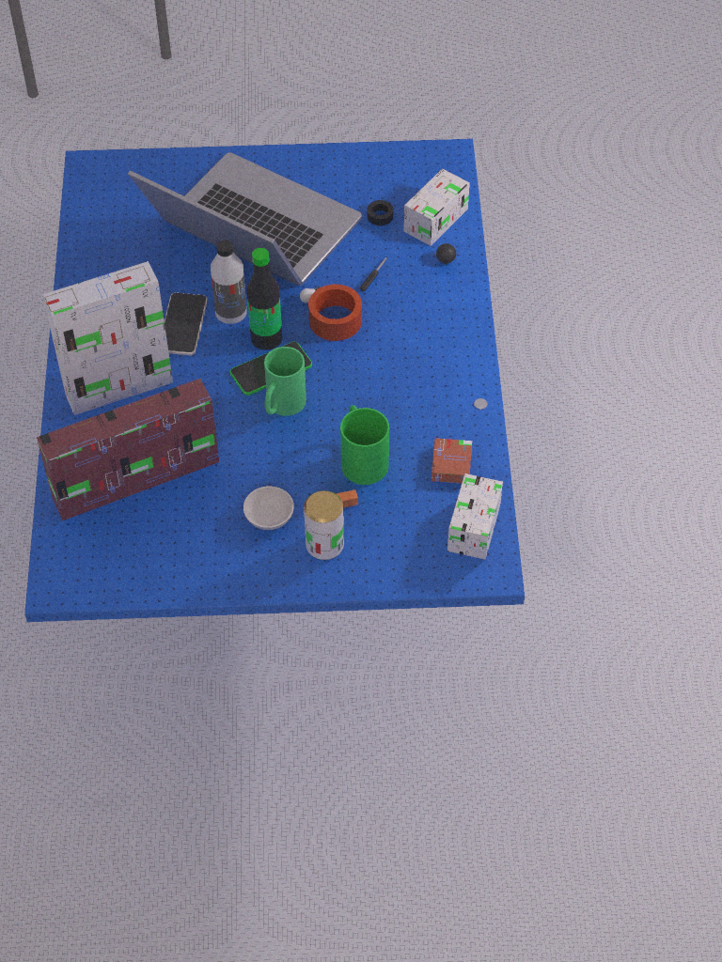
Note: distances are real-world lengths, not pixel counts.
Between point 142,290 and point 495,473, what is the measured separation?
2.307 feet

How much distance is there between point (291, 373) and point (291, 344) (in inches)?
4.06

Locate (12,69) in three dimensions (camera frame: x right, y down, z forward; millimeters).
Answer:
(-947, -1118, 4622)

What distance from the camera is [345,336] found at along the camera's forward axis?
10.570 ft

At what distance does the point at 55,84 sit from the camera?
4.59m

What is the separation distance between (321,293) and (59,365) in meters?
0.52

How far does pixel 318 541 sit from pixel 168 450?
0.32 meters

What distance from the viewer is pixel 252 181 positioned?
136.19 inches

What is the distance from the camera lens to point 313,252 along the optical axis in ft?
10.97

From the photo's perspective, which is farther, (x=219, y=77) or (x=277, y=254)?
(x=219, y=77)

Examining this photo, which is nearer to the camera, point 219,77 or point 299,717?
point 299,717

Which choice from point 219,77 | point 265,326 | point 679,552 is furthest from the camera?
point 219,77

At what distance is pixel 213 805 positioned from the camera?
335.1cm

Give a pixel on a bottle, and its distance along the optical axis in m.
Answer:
(263, 303), 3.107 m

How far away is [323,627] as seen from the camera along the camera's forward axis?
3.59m

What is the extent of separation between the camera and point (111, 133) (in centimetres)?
447.3

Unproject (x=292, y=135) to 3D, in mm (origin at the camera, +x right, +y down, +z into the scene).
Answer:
(-179, -908, 4467)

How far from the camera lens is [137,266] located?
116.62 inches
